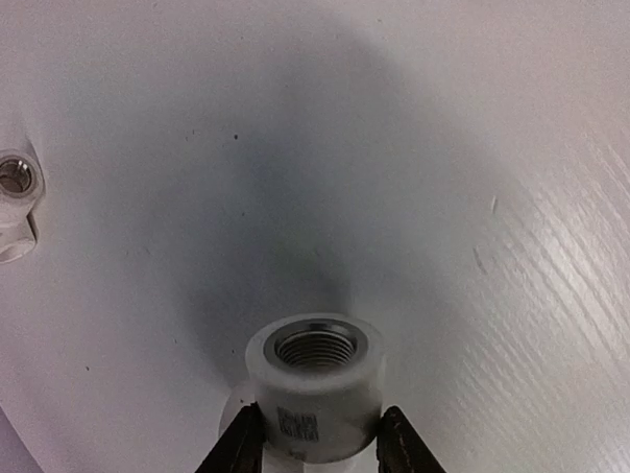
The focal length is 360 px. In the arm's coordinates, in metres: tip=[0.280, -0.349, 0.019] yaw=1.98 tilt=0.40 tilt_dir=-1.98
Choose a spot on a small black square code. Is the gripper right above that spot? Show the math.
Small black square code: pixel (299, 427)
Spot straight below the gripper: (325, 419)
Error right in the image ≈ -0.001 m
Error up in the image ≈ 0.009 m, ignoring height (the point only appears below the landing spot because of the viewpoint)
Image right, in the arm's axes = (cos(yaw), sin(yaw)) = (cos(1.98), sin(1.98)) = (-0.398, 0.917)
Image up, in the arm's axes = (-sin(yaw), cos(yaw)) = (-0.917, -0.398)
Move = error right × image right + error up × image up = -0.001 × (-0.398, 0.917) + 0.009 × (-0.917, -0.398) = (-0.008, -0.004) m
Target = tip + move = (0.280, -0.349) + (-0.008, -0.004) = (0.272, -0.353) m
Distance to move = √((-0.008)² + (-0.004)²) = 0.009 m
Lined up (within 0.02 m)? 0.009 < 0.02, so yes
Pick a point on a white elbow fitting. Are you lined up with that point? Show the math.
White elbow fitting: pixel (290, 380)
Spot straight below the gripper: (325, 419)
Error right in the image ≈ -0.004 m
Error up in the image ≈ 0.021 m
Image right, in the arm's axes = (cos(yaw), sin(yaw)) = (cos(1.98), sin(1.98)) = (-0.398, 0.917)
Image up, in the arm's axes = (-sin(yaw), cos(yaw)) = (-0.917, -0.398)
Move = error right × image right + error up × image up = -0.004 × (-0.398, 0.917) + 0.021 × (-0.917, -0.398) = (-0.018, -0.012) m
Target = tip + move = (0.280, -0.349) + (-0.018, -0.012) = (0.262, -0.361) m
Distance to move = √((-0.018)² + (-0.012)²) = 0.022 m
Lined up (within 0.02 m)? 0.022 ≥ 0.02, so no
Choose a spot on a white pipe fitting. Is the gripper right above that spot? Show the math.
White pipe fitting: pixel (22, 180)
Spot straight below the gripper: (325, 419)
Error right in the image ≈ -0.180 m
Error up in the image ≈ 0.077 m
Image right, in the arm's axes = (cos(yaw), sin(yaw)) = (cos(1.98), sin(1.98)) = (-0.398, 0.917)
Image up, in the arm's axes = (-sin(yaw), cos(yaw)) = (-0.917, -0.398)
Move = error right × image right + error up × image up = -0.180 × (-0.398, 0.917) + 0.077 × (-0.917, -0.398) = (0.001, -0.196) m
Target = tip + move = (0.280, -0.349) + (0.001, -0.196) = (0.281, -0.545) m
Distance to move = √(0.001² + (-0.196)²) = 0.196 m
Lined up (within 0.02 m)? 0.196 ≥ 0.02, so no
